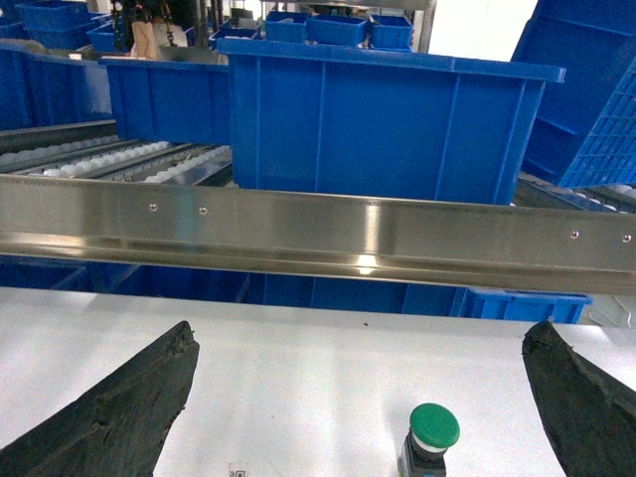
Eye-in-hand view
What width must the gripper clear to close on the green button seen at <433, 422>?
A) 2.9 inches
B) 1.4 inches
B
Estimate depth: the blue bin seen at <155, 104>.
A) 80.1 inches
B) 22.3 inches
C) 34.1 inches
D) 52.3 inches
C
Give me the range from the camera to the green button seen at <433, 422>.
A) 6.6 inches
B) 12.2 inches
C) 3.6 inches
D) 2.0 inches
B
